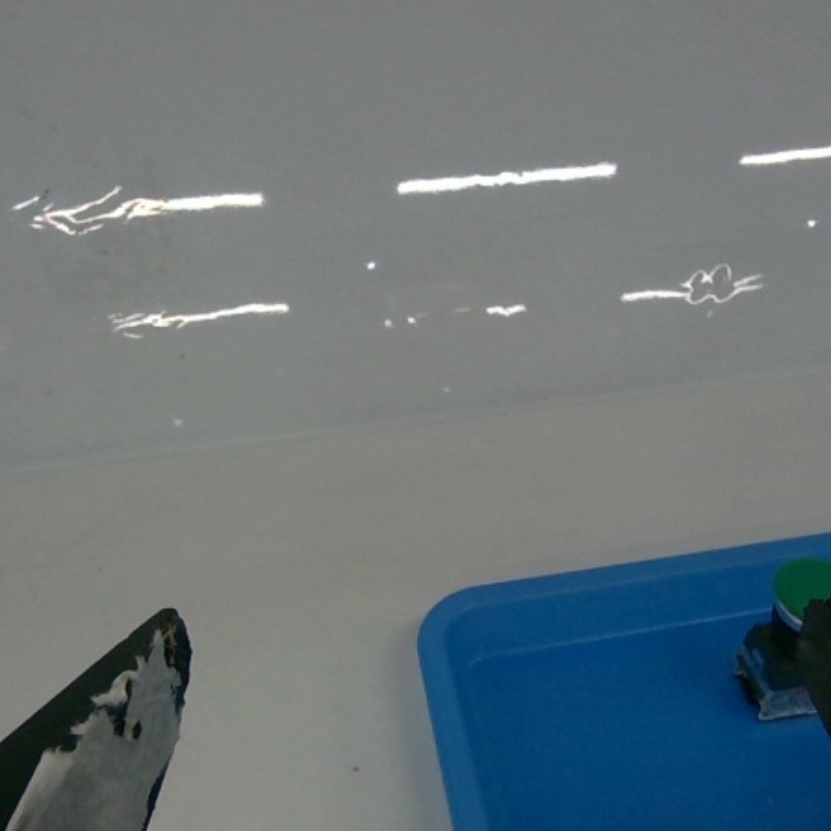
### For alignment with the shallow blue tray at 601,741, what lateral step should the arm take, in centimeters?
right 6.7 cm

### Forward distance along the tool axis, fingertips to the shallow blue tray at 601,741, in centimeters?
~15.5 cm

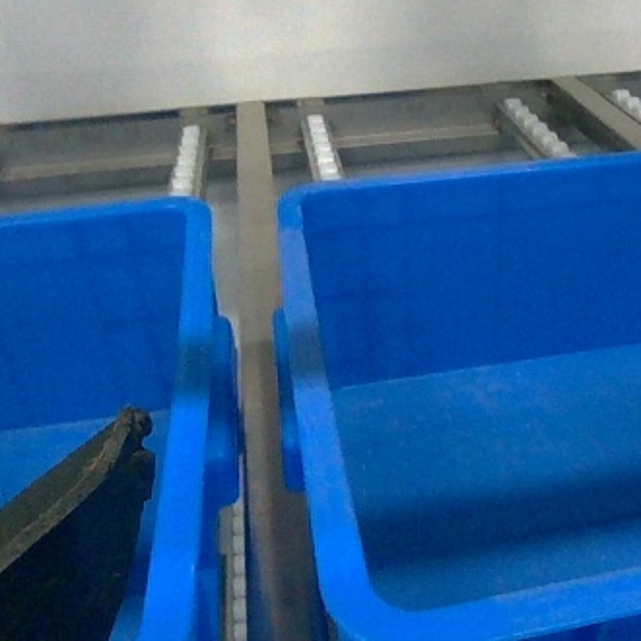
### For alignment with the metal bar at 284,573, what lateral step should the arm take, in centimeters?
left 6.9 cm

### Forward distance along the tool axis, fingertips to the metal bar at 284,573, in centimeters?
~20.3 cm

